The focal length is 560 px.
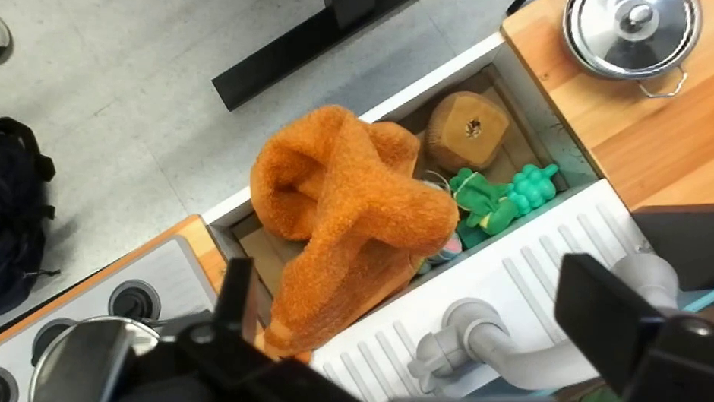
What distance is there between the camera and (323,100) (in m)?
1.076

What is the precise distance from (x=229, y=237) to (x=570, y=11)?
36.0cm

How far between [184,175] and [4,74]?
0.457 m

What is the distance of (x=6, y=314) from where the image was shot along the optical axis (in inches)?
40.91

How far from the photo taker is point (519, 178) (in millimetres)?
552

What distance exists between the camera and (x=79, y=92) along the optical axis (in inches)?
43.56

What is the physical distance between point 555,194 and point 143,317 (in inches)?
15.85

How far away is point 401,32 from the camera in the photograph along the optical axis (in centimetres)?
108.6

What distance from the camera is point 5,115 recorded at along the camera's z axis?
1113 millimetres

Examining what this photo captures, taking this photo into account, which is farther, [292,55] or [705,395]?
[292,55]

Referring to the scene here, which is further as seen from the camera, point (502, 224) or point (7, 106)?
point (7, 106)

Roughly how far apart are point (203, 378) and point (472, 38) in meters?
1.062

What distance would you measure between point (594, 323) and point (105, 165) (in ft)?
3.619

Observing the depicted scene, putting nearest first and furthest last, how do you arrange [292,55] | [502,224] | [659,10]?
[659,10]
[502,224]
[292,55]

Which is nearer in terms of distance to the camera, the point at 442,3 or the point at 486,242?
the point at 486,242

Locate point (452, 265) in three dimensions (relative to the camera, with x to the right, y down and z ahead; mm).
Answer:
(81, 56, 483)

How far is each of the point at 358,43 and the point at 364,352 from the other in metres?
0.750

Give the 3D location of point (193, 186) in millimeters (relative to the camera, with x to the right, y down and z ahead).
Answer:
(-318, -28, 1064)

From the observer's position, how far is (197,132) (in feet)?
3.539

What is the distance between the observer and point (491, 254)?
0.477 meters

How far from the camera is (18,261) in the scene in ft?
2.980

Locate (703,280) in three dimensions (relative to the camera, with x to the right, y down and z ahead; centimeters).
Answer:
(25.0, 5.8, 42.0)

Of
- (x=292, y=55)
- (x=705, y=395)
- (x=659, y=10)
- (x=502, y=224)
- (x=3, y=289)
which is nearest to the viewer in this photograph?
(x=705, y=395)
